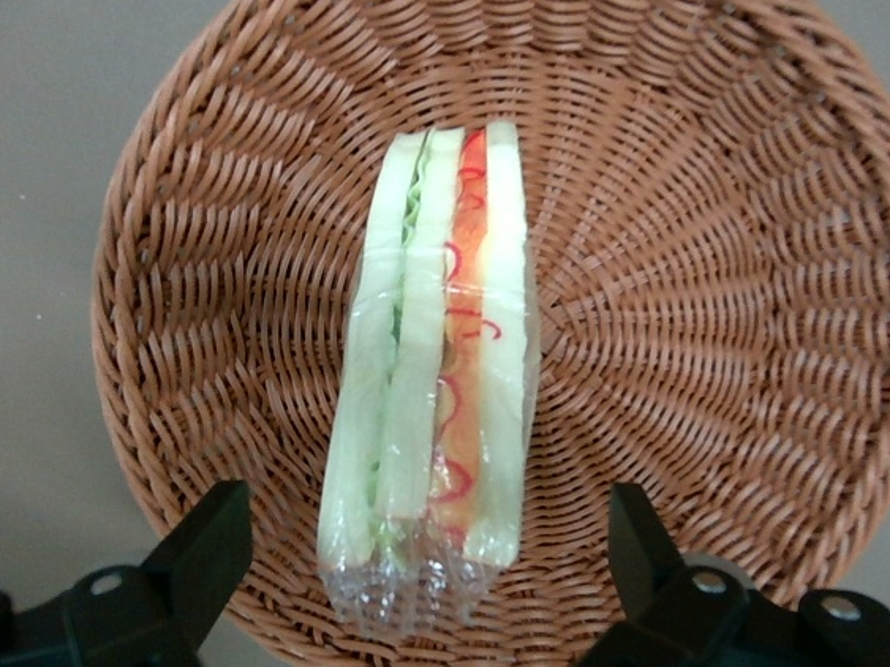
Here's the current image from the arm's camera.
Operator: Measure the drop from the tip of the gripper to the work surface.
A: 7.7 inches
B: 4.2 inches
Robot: B: 4.2 inches
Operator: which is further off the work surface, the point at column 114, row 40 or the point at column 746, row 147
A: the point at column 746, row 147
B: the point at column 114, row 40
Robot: A: the point at column 746, row 147
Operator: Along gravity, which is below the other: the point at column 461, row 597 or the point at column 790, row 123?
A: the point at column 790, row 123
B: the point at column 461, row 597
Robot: A: the point at column 790, row 123
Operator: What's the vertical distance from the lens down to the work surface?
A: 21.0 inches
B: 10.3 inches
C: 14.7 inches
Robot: B: 10.3 inches
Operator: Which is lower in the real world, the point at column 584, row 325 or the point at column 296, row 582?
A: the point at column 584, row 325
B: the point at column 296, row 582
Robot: A: the point at column 584, row 325
